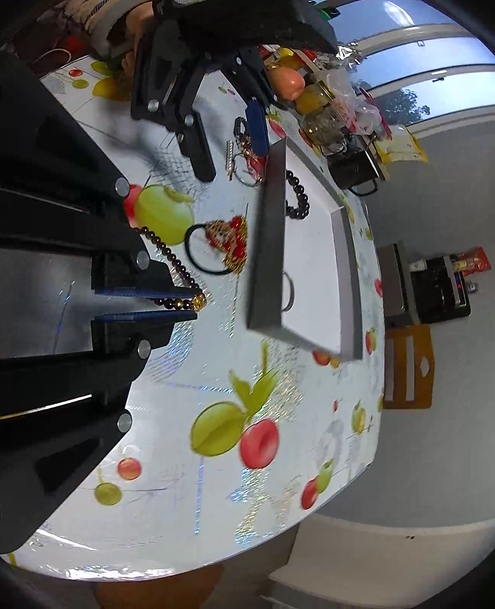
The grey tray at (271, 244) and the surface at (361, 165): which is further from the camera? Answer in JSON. {"value": "surface at (361, 165)"}
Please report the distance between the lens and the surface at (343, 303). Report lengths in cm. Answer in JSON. {"value_cm": 34.0}
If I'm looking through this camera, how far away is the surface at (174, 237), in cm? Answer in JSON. {"value_cm": 16.7}
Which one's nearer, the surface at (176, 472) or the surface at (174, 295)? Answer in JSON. {"value": "surface at (174, 295)"}
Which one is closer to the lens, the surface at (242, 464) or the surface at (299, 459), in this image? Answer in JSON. {"value": "surface at (242, 464)"}
